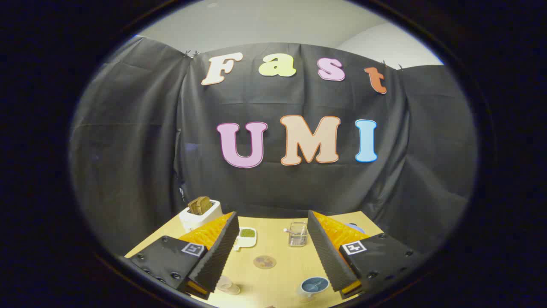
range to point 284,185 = 787mm
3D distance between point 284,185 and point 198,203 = 477mm
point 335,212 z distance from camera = 794mm
